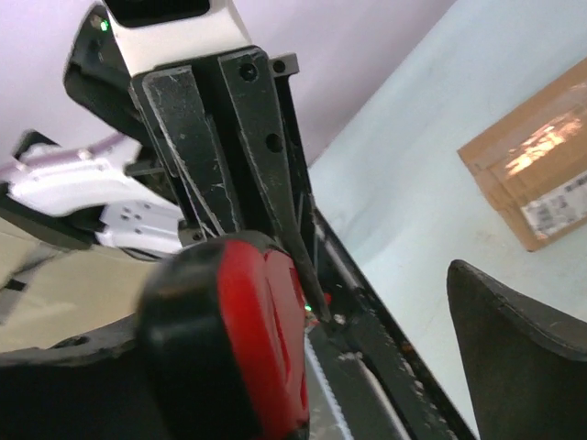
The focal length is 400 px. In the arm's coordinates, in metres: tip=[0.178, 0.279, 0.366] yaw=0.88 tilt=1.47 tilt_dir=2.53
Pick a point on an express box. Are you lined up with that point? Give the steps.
Express box: at (575, 146)
Going straight down, the gripper lands at: (569, 388)
Offset right in the image ≈ 0.083 m
Offset up in the image ≈ 0.182 m
Image right, in the arm's axes = (cos(yaw), sin(yaw)) = (cos(0.88), sin(0.88)) = (0.637, 0.771)
Image up, in the arm's axes = (-sin(yaw), cos(yaw)) = (-0.771, 0.637)
Move = offset right * image right + offset up * image up = 0.083 * (0.637, 0.771) + 0.182 * (-0.771, 0.637) = (-0.087, 0.180) m
Target = tip + move = (0.178, 0.279) + (-0.087, 0.180) = (0.091, 0.459) m
Distance to move = sqrt((-0.087)^2 + 0.180^2) = 0.200 m
Lined up (within 0.02 m)? 0.200 >= 0.02, so no
